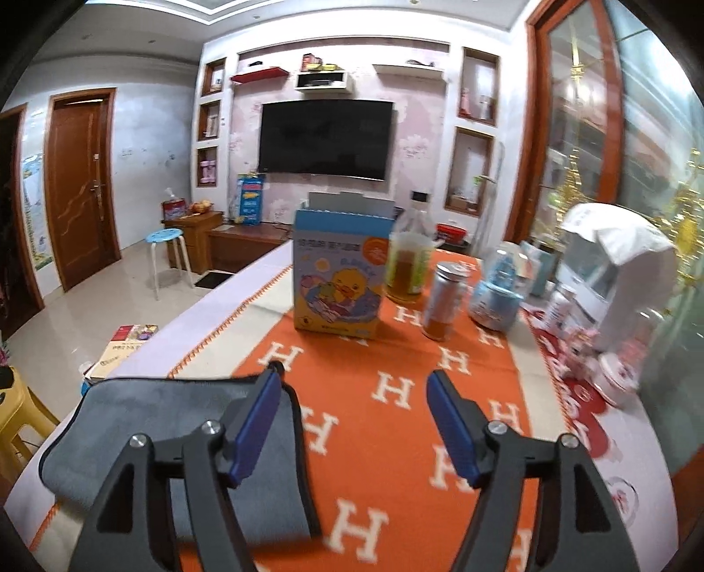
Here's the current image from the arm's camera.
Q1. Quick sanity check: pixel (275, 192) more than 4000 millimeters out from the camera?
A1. No.

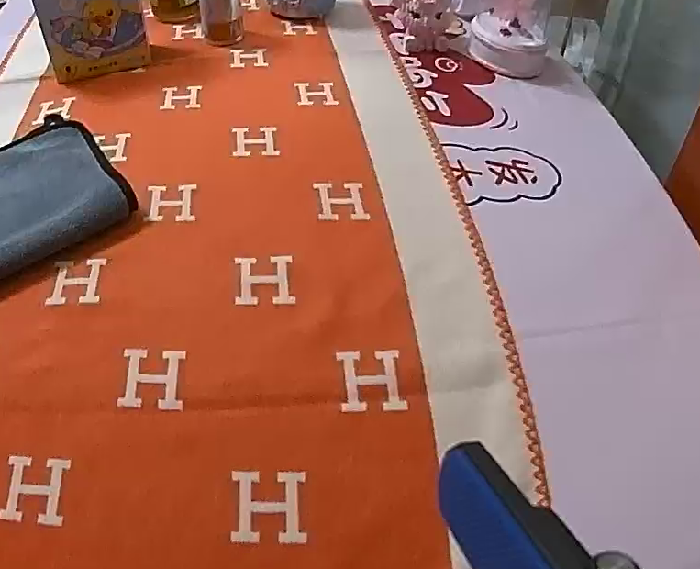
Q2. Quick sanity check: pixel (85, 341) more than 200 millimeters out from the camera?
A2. Yes.

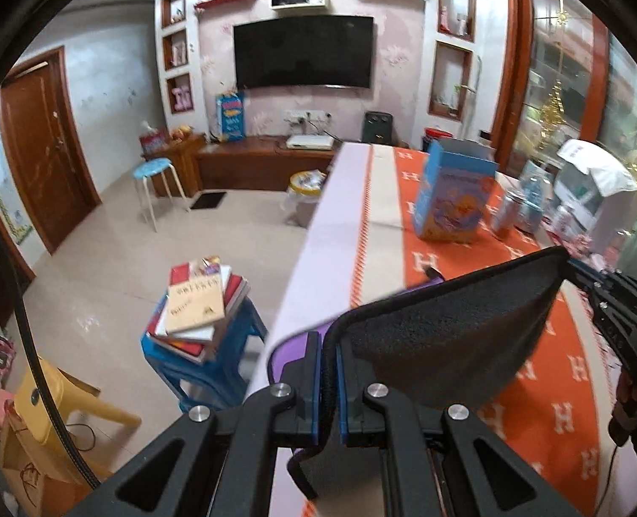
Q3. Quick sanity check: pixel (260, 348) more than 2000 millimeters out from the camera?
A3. No.

